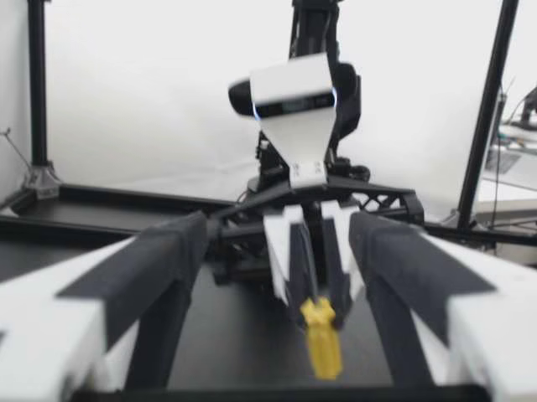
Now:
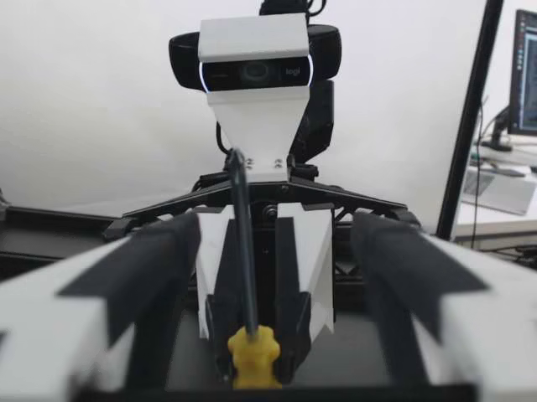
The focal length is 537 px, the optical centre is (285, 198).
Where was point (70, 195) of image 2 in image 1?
[115, 173]
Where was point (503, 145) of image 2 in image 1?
[533, 125]
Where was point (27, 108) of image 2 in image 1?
[76, 93]
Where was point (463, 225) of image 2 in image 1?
[484, 203]
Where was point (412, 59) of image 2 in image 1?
[435, 41]
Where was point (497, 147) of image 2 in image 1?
[526, 127]
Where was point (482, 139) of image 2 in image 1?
[512, 119]
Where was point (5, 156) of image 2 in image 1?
[57, 137]
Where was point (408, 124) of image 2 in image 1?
[431, 104]
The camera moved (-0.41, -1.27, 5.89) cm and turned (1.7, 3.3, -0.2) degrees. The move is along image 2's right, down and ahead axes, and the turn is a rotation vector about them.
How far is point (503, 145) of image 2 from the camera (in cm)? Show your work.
Match in image 1: (533, 125)
Lens distortion: small
Corrected for the turn = (533, 125) rotated by (-1.7, -3.3, 0.2) degrees = (496, 144)
Disparity in x = 496 - 503 = -7 px, too small to triangulate
Depth ≈ 193.3 cm
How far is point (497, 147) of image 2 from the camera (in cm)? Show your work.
Match in image 1: (526, 127)
Lens distortion: small
Corrected for the turn = (526, 127) rotated by (-1.7, -3.3, 0.2) degrees = (489, 145)
Disparity in x = 489 - 497 = -8 px, too small to triangulate
Depth ≈ 192.1 cm
